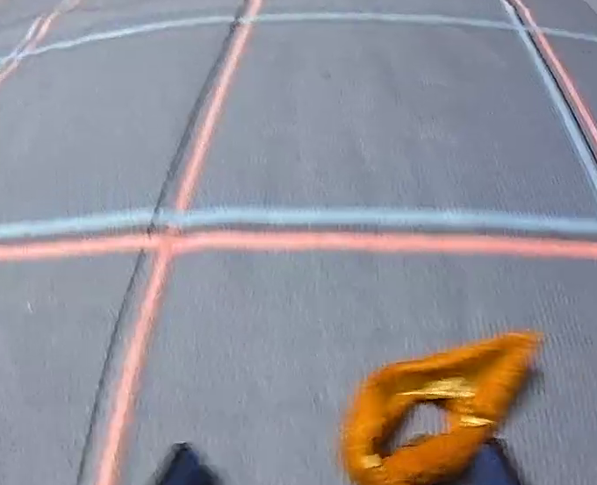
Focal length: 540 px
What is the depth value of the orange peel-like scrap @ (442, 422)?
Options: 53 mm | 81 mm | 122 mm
122 mm
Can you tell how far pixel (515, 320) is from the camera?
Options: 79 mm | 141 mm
141 mm
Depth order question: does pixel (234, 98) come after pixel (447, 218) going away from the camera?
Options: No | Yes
Yes
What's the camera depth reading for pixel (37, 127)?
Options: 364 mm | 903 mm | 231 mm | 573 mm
231 mm
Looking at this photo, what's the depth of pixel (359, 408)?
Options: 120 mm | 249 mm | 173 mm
120 mm
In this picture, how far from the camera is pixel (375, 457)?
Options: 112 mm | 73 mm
112 mm
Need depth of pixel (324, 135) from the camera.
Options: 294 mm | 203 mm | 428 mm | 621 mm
203 mm
